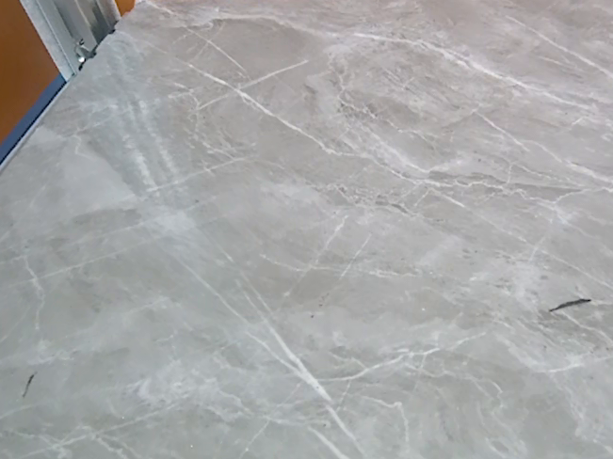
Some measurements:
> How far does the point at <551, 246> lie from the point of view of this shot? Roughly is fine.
23 cm.
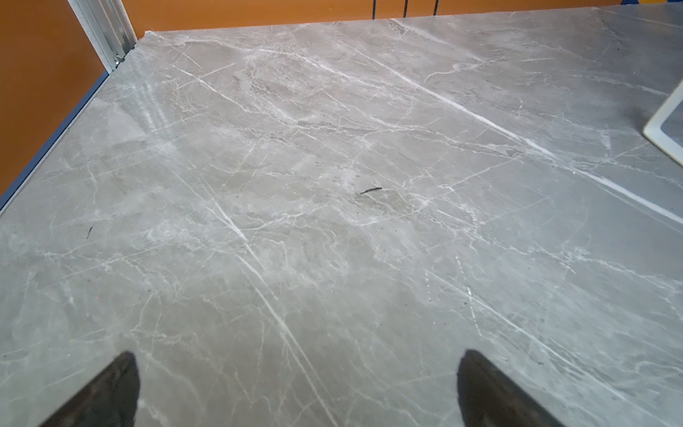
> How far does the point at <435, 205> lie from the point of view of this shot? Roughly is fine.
22 cm.
